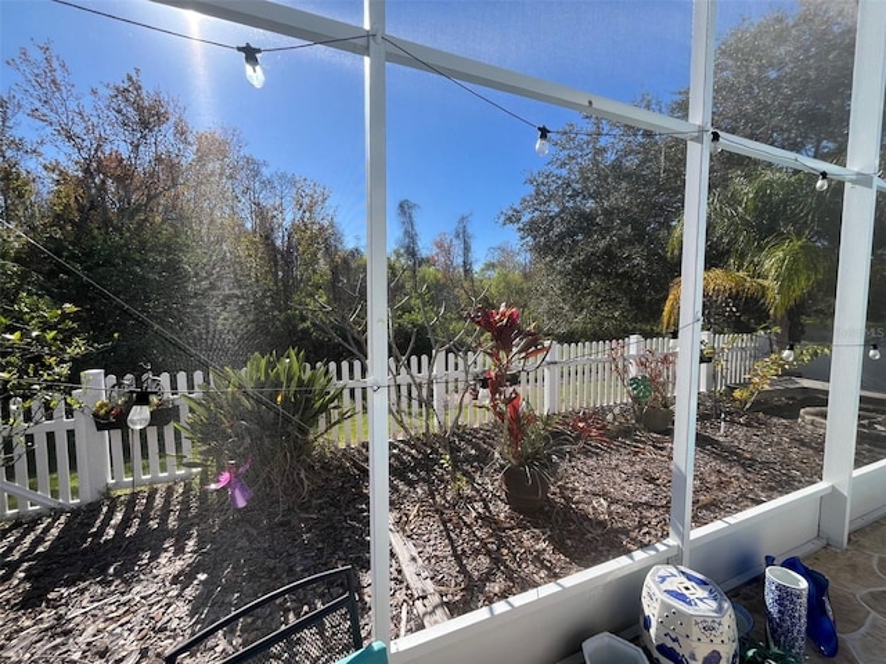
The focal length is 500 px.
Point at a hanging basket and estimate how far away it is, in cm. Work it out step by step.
Pixel: (123, 414)
Opposite edges: (93, 421), (175, 414)
Apparent span = sqrt((175 - 93)^2 + (421 - 414)^2) = 82 px
True span: about 54.8 cm
Distance = focal length * true span / apparent span = 500 * 54.8 / 82 = 334.1 cm
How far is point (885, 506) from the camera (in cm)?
472.8
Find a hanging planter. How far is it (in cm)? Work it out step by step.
Pixel: (123, 406)
Opposite edges: (93, 410), (173, 407)
Apparent span = sqrt((173 - 93)^2 + (410 - 407)^2) = 80 px
True span: about 53.0 cm
Distance = focal length * true span / apparent span = 500 * 53.0 / 80 = 331.2 cm
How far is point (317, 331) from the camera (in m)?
3.42
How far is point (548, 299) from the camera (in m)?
4.24
